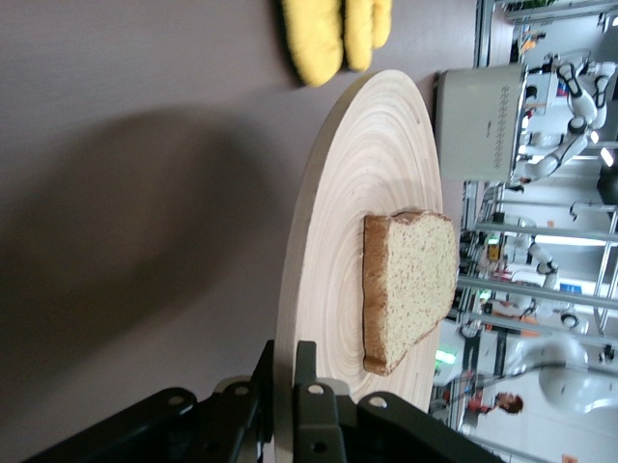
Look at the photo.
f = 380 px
Q1. Distance from camera to the bread located at (415, 290) minus distance to the spot at (158, 79): what is it?
A1. Around 7.7 cm

Q2. Which of the spot at (432, 262) and the spot at (204, 67) is at the front, depth-wise?
A2. The spot at (204, 67)

Q3. Compute the depth of the spot at (373, 56) in camera coordinates.
A3. Around 49.4 cm

